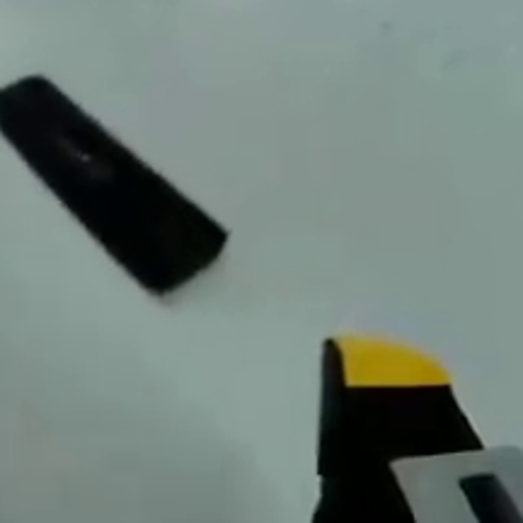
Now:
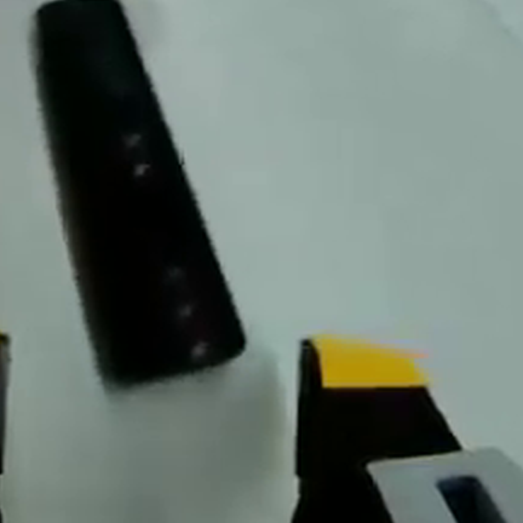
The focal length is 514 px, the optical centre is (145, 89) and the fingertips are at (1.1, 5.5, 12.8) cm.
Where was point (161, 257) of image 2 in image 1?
[151, 220]
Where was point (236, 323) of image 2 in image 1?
[216, 237]
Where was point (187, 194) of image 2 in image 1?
[154, 177]
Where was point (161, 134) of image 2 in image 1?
[114, 149]
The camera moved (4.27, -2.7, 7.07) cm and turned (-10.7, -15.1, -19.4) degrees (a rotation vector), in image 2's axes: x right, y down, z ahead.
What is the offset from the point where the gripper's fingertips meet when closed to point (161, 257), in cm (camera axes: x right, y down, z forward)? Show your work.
In image 1: (151, 220)
Lens distortion: small
With the camera's turn undone = (151, 220) rotated by (10.7, 15.1, 19.4) degrees = (257, 142)
Disparity in y = 142 − 257 = -115 px
Pixels from centre = 142 − 89 = 53 px
Depth = (focal length × move down − pixels from centre × move ahead) ÷ disparity = (514 × (-2.7) − 53 × 7.07) ÷ (-115) = (-1387.8 − 374.71) ÷ (-115) = -1762.51 ÷ (-115) = 15.3 cm
Right of the camera ≈ 0.5 cm
Down from the camera ≈ 5.2 cm
Offset = (right, down, depth) − fingertips = (0.5, 5.2, 15.3) − (1.1, 5.5, 12.8) = (-0.6, -0.3, 2.5) cm
Is that point where the fingertips would close? no
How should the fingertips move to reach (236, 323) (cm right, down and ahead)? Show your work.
In image 1: (216, 237)
Lens distortion: too large to triangulate
Depth ≈ 13.6 cm
Right of the camera ≈ 2.6 cm
Down from the camera ≈ 6.8 cm
Offset = (right, down, depth) − fingertips = (2.6, 6.8, 13.6) − (1.1, 5.5, 12.8) = (1.5, 1.3, 0.8) cm
Is that point where the fingertips would close? maybe
